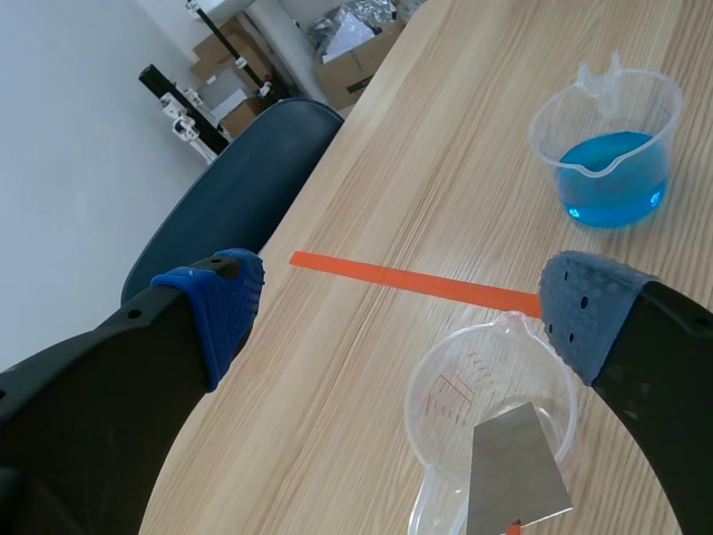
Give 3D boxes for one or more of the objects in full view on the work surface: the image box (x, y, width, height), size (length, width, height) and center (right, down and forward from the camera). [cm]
- cup with blue liquid: [530, 52, 153, 175], [9.1, 8.8, 8.1], [19.1, -8.3, 33.1] cm

